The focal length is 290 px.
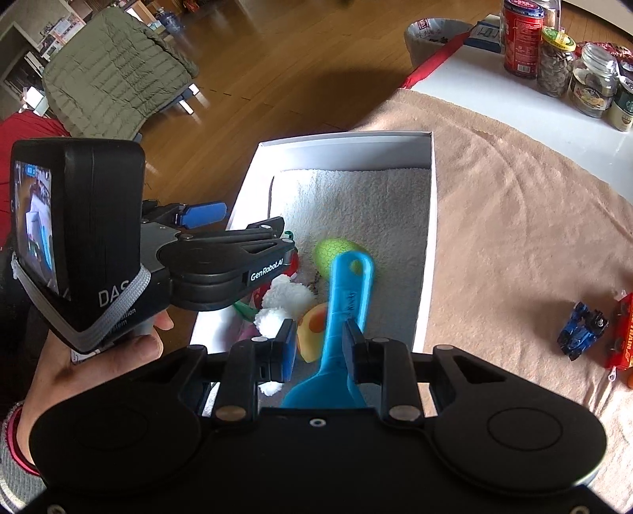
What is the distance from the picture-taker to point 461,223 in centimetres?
33.0

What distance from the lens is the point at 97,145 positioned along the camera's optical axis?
6.7 cm

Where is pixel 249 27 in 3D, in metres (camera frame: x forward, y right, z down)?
(1.736, -0.541, -1.805)

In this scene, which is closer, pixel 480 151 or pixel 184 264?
pixel 184 264

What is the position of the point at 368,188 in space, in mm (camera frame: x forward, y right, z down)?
(324, 56, -81)

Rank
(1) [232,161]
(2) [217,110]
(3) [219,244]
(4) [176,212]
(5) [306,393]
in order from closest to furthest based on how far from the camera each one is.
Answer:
(5) [306,393], (3) [219,244], (4) [176,212], (1) [232,161], (2) [217,110]

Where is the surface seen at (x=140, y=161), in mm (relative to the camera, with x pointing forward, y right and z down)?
(84, -62, -34)

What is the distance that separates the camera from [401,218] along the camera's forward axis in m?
0.31

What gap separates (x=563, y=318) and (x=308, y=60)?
1.39 meters

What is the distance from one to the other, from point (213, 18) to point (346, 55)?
2757mm

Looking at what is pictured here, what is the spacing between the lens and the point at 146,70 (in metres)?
0.97

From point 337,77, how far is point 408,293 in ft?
3.47

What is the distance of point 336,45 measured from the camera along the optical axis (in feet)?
3.77

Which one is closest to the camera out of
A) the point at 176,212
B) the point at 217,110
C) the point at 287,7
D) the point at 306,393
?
the point at 306,393

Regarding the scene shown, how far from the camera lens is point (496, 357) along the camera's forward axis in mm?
260

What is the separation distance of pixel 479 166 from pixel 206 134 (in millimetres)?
1184

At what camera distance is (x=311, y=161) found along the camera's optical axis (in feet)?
1.12

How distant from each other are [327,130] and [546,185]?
0.74 m

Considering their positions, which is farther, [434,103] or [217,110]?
[217,110]

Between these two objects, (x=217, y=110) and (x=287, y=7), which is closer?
(x=217, y=110)

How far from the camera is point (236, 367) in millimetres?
77

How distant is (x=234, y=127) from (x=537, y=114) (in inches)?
43.00

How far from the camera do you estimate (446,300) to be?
30.4 centimetres
